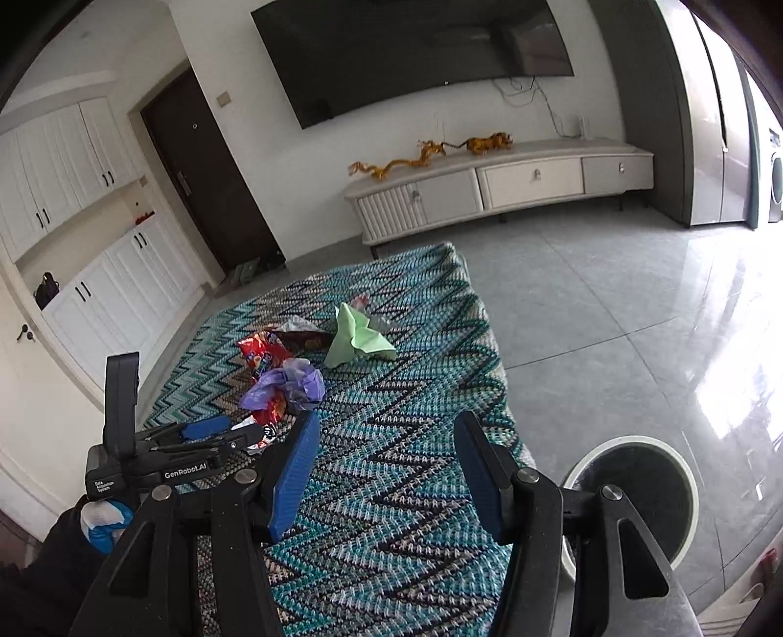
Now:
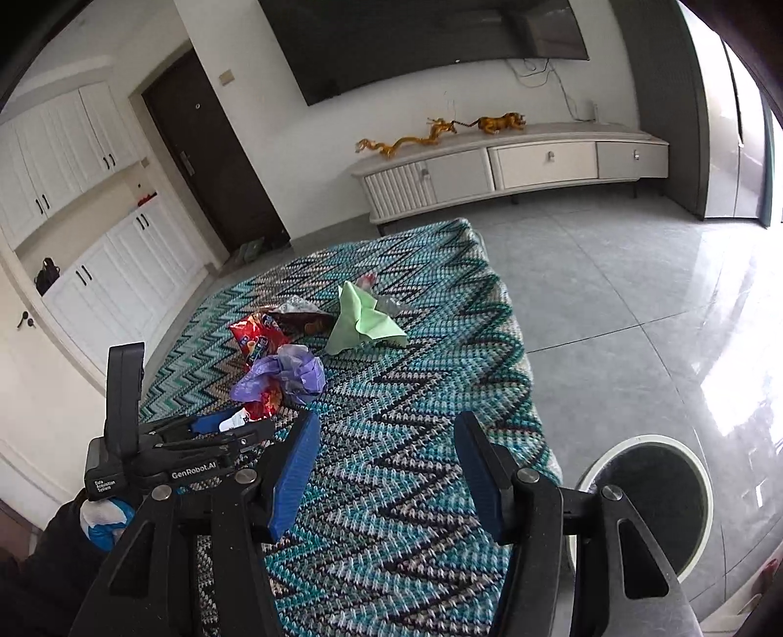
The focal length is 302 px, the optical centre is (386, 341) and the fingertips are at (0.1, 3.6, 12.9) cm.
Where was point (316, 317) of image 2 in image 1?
[315, 335]
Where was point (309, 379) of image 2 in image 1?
[311, 389]
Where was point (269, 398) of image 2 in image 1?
[274, 407]
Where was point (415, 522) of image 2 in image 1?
[405, 507]
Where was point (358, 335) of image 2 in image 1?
[353, 350]
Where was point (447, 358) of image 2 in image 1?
[431, 368]
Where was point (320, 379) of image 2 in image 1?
[320, 388]
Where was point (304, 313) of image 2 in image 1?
[304, 331]
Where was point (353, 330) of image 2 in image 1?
[349, 346]
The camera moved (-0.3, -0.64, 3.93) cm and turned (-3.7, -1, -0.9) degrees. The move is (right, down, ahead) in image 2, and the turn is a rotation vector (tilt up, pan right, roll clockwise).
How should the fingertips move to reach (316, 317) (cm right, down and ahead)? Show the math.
Same point in image 1: (315, 335)
Lens distortion: small
Without the rotation = (315, 335) rotated by (3.7, 1, 0.9) degrees = (321, 314)
Disparity in x = 321 - 316 = 5 px, too small to triangulate
Estimated depth: about 33.1 cm
Right of the camera = (x - centre x) * depth / focal length = (316 - 386) * 33.1 / 302 = -7.7 cm
Down from the camera = (y - centre y) * depth / focal length = (317 - 341) * 33.1 / 302 = -2.6 cm
Offset = (right, down, depth) - fingertips = (-7.7, -2.6, 33.1) - (0.1, 3.6, 12.9) = (-7.8, -6.2, 20.2) cm
Between the fingers? no
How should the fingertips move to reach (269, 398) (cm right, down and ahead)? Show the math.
Same point in image 1: (274, 407)
Lens distortion: small
Without the rotation = (274, 407) rotated by (3.7, 1, 0.9) degrees = (280, 385)
Disparity in y = 385 - 398 = -13 px
Pixels from centre = 385 - 341 = 44 px
Depth = (focal length * move down - pixels from centre * move ahead) / disparity = (302 * (-0.64) - 44 * 3.93) / (-13) = (-193.28 - 172.92) / (-13) = -366.2 / (-13) = 28.2 cm
Right of the camera: about -11.7 cm
Down from the camera: about 5.8 cm
Offset = (right, down, depth) - fingertips = (-11.7, 5.8, 28.2) - (0.1, 3.6, 12.9) = (-11.8, 2.2, 15.3) cm
Between the fingers? no
